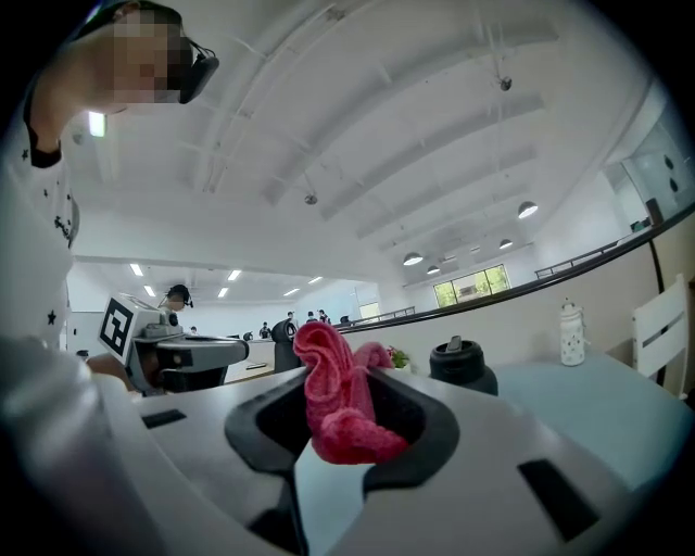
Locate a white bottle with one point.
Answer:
(570, 332)

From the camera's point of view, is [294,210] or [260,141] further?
[294,210]

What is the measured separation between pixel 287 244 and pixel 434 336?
10.807 ft

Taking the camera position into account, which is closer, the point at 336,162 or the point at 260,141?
the point at 260,141

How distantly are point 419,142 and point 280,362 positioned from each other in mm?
3893

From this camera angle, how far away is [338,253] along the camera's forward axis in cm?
441.8

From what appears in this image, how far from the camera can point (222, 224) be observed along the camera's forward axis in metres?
2.32

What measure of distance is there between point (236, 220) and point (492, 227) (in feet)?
23.66

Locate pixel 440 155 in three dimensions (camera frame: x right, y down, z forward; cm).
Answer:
(189.0, -257.9, 256.3)

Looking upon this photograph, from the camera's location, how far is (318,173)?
2680 mm

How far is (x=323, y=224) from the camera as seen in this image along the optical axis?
13.266ft

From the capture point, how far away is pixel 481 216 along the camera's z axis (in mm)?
4124

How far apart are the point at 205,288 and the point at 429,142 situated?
23.936 ft

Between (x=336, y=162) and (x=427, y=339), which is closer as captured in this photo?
(x=427, y=339)

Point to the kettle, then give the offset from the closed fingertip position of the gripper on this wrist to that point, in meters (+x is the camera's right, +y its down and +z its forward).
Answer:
[464, 367], offset (0.185, 0.076, 0.095)

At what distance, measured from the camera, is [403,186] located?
3.36m

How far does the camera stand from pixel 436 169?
115.30 inches

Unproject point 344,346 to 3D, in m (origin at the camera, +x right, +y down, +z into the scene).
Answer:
(-0.001, 0.040, 0.099)

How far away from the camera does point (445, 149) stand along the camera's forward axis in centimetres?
239.1
